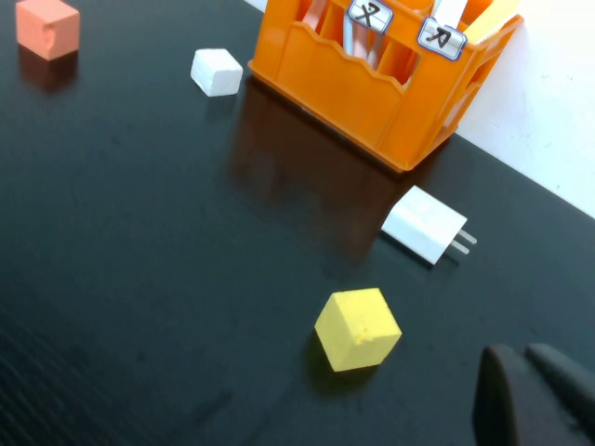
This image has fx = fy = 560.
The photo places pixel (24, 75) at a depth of 18.2 in.
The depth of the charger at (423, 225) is 17.2 in.
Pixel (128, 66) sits 20.4 in from the camera.
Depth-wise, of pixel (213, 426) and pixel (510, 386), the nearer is pixel (510, 386).
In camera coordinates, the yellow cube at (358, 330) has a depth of 13.1 in.
